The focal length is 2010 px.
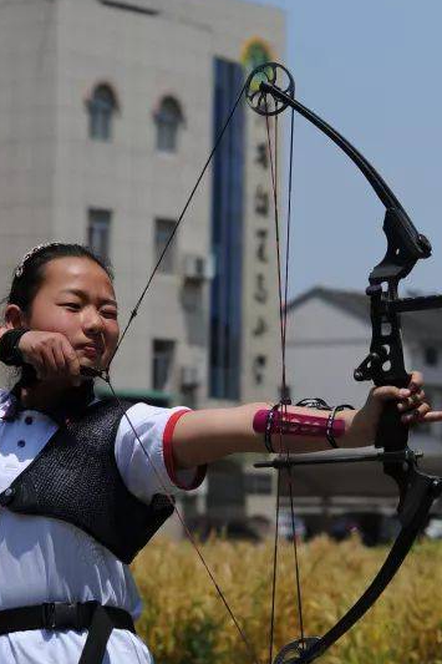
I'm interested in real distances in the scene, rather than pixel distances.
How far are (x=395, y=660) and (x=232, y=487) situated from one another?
51721 millimetres

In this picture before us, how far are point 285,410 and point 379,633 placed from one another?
8.95m

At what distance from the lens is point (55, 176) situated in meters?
60.1

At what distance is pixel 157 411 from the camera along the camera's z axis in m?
4.42

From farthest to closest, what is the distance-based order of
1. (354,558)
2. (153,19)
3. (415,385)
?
(153,19)
(354,558)
(415,385)

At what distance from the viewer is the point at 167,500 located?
4412 millimetres

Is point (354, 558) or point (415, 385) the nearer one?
point (415, 385)

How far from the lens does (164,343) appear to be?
6447 centimetres

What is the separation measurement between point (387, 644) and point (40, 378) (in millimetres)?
8874

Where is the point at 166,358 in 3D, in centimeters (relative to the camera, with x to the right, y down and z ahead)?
(-175, 84, 6432)

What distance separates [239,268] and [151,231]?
7.15m

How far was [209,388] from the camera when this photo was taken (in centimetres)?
6705

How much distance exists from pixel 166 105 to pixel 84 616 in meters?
59.2

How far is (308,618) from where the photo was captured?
47.3ft

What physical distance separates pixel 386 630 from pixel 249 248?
57004mm

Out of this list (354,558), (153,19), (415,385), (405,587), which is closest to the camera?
(415,385)

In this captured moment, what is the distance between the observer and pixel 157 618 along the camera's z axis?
47.1ft

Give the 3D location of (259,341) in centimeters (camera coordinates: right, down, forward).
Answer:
(134, 35, 6978)

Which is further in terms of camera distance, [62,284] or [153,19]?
[153,19]

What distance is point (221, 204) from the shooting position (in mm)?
68166

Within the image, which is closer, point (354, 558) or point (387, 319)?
point (387, 319)

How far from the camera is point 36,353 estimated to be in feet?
14.1

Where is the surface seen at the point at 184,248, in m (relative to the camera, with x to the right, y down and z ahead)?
(-1.16, -2.67, 64.44)
